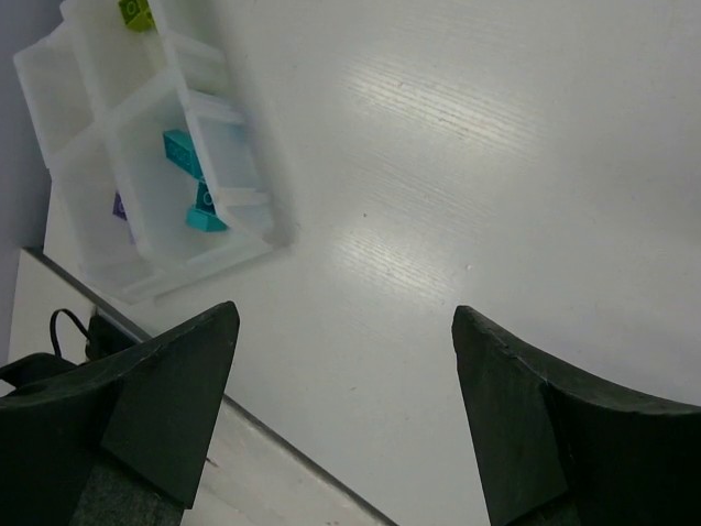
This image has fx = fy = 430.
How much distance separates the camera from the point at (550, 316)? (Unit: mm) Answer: 343 mm.
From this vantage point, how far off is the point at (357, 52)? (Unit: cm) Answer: 38.9 cm.
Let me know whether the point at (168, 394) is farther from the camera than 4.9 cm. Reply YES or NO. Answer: YES.
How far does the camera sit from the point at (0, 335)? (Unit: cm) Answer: 74.6 cm.
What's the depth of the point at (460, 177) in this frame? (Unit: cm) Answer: 36.2 cm.
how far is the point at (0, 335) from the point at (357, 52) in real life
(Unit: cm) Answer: 77.2 cm.
